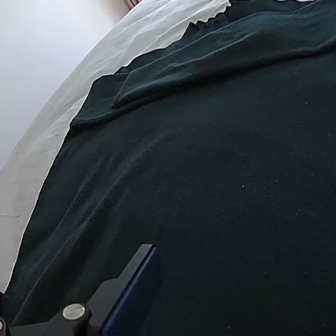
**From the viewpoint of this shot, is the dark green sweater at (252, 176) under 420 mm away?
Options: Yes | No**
Yes

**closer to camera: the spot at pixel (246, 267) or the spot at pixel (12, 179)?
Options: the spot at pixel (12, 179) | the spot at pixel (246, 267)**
the spot at pixel (246, 267)

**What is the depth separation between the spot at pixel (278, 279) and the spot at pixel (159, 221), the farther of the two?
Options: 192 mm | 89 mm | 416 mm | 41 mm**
89 mm

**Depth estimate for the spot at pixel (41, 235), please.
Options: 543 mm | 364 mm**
364 mm

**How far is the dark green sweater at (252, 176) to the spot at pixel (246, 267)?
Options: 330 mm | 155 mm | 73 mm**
73 mm

